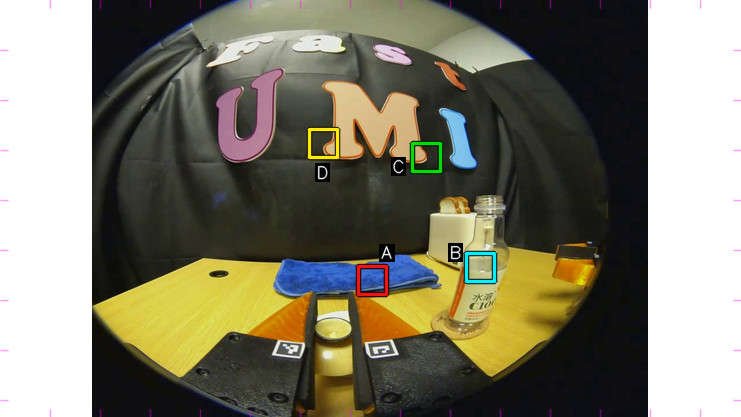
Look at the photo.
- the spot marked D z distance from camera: 18.7 in
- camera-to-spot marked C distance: 22.8 in
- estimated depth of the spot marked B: 6.6 in
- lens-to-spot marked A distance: 12.4 in
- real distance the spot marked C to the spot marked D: 12.9 in
